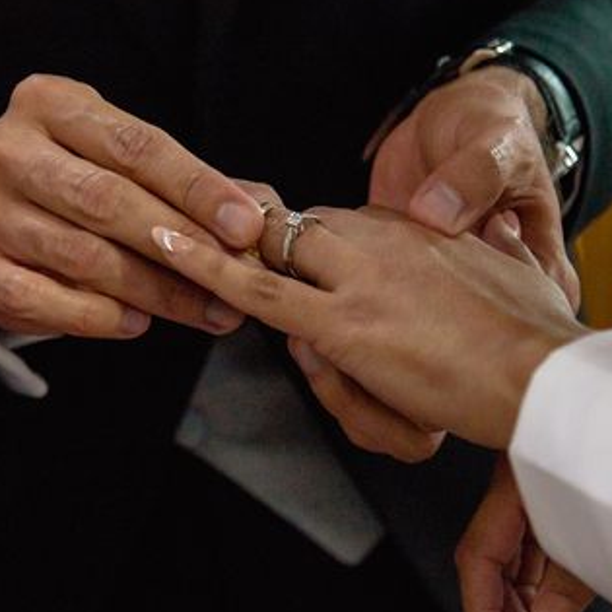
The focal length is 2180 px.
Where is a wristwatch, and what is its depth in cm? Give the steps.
Location: (552, 96)
Endpoints: (428, 76), (585, 138)
Apparent span = sqrt((585 - 428)^2 + (138 - 76)^2) = 169 px
Physical span ≈ 6.3 cm
Distance = focal length * physical span / apparent span = 2180 * 6.3 / 169 = 81.3 cm
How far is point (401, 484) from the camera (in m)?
0.857
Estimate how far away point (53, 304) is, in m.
0.719
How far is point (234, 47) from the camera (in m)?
0.807
